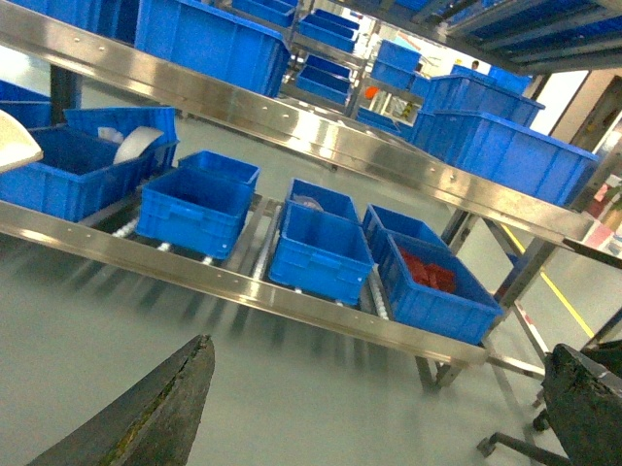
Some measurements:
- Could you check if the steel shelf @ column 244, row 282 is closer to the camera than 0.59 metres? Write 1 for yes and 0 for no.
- 0
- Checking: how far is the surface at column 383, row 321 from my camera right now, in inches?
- 52.5 inches
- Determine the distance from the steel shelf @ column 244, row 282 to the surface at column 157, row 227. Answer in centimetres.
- 35.3 centimetres
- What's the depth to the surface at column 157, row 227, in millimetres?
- 1312 millimetres
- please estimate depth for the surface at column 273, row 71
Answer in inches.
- 41.3 inches
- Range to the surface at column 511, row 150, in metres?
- 1.072 metres
